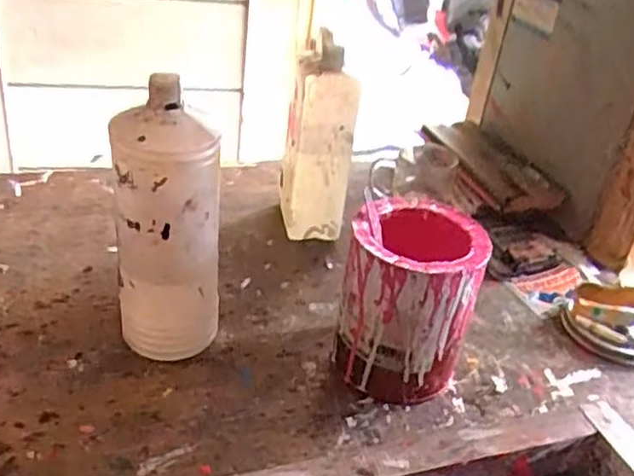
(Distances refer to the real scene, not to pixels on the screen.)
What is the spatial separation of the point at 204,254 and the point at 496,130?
1.812 feet

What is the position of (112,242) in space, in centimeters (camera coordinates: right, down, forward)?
(-21.6, 0.5, 71.6)

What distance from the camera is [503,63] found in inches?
36.69

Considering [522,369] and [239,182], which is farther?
[239,182]

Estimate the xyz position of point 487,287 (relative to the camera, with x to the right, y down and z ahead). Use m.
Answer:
(0.184, 0.054, 0.735)

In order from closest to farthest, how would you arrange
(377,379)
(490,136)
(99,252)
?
(377,379), (99,252), (490,136)

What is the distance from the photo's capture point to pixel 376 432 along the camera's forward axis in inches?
21.46

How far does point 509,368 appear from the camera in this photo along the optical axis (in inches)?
24.46

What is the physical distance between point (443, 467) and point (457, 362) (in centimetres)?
15.4

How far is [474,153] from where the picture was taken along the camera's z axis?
972 mm

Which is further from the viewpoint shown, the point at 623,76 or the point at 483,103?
the point at 483,103

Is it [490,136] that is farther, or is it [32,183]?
[490,136]

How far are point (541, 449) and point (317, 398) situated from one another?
0.180 m

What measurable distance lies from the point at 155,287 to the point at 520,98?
22.93 inches

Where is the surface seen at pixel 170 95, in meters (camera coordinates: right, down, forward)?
(-0.104, -0.101, 0.479)

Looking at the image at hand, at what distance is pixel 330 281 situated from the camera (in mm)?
706

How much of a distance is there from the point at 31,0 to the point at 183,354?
946mm

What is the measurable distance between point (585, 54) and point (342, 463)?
55.0cm

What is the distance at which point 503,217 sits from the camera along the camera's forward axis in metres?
0.814

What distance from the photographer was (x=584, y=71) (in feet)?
2.557

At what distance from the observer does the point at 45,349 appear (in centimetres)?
57.3

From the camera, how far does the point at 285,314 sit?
0.656 metres

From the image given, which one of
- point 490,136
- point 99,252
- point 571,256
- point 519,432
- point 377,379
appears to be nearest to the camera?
point 519,432
